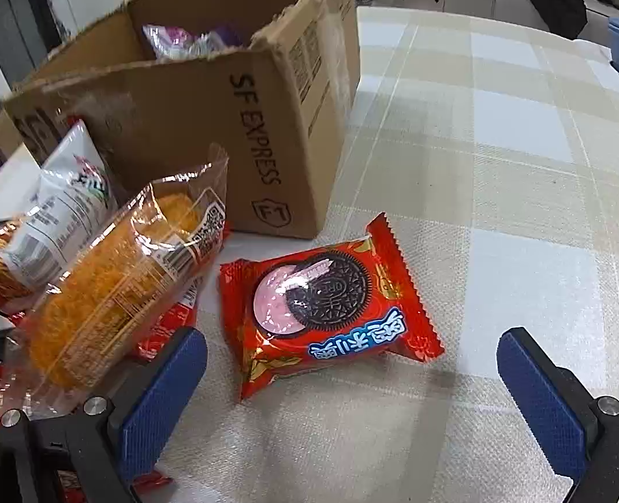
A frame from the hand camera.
point (411,265) camera range (inches): 6.8
Distance (point (461,500), point (119,136)) (inches): 8.8
range to point (461,500) (inches): 4.2
estimated depth of point (264,168) (inches): 6.0
camera range to point (413,256) (inches): 7.0
point (299,305) observed depth (inches): 5.5
point (272,231)/point (119,136) closer to camera: point (119,136)
